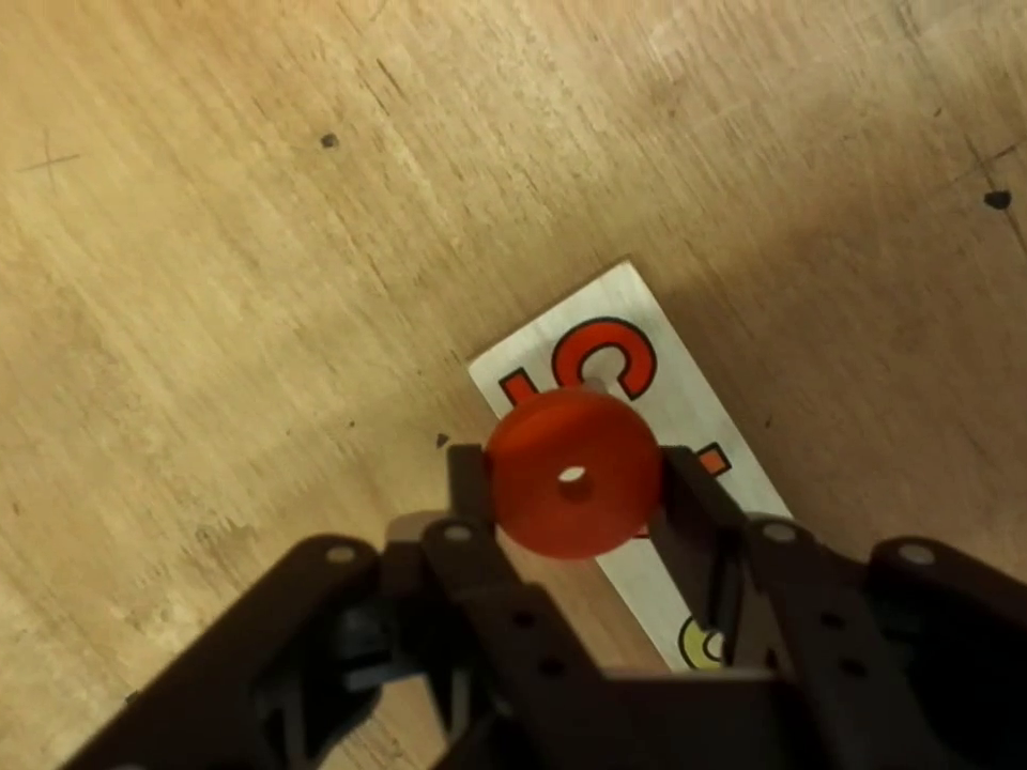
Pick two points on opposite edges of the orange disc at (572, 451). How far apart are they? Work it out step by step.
True size ≈ 3.6 cm
Opposite edges: (566, 390), (585, 560)
Size in the image = sqrt((585 - 566)^2 + (560 - 390)^2) = 171 px
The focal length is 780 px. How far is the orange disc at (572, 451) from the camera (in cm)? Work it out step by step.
Depth = focal length * true size / size in the image = 780 * 3.6 / 171 = 16.4 cm
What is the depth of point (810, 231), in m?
0.215
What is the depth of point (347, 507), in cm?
24.8
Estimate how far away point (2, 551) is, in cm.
26.5
